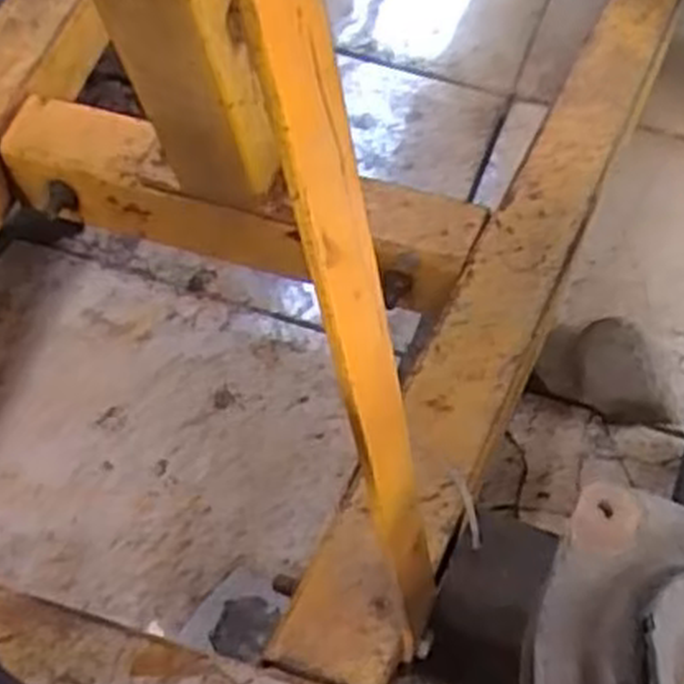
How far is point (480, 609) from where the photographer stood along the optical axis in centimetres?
57.7

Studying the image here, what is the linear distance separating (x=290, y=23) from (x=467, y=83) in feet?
2.870

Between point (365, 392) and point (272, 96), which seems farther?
point (365, 392)

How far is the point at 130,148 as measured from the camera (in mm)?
790

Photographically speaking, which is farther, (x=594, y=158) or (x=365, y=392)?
(x=594, y=158)

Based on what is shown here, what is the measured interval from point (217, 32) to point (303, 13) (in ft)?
1.035

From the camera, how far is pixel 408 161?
3.374 ft

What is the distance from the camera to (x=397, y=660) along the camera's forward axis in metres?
0.557

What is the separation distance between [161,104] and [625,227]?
507 mm

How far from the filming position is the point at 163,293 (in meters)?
0.910

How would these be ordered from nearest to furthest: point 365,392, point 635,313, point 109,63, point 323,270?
1. point 323,270
2. point 365,392
3. point 635,313
4. point 109,63

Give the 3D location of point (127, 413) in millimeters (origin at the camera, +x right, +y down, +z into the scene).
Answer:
(-181, 62, 830)

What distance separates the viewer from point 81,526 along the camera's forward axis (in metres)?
0.770

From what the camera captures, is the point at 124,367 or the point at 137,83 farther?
the point at 124,367

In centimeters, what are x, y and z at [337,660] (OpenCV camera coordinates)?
(-0.2, 18.6, 55.6)

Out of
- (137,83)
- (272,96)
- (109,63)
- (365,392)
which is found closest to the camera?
(272,96)

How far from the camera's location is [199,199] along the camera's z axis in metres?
0.757

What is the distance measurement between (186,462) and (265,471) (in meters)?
0.066

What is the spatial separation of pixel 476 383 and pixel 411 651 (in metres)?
0.190

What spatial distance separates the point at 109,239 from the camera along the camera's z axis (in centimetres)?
92.6

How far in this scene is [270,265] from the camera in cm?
79.5

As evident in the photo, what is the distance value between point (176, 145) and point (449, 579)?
0.360 meters

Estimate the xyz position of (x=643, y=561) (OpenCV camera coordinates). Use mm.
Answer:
(106, 77, 329)
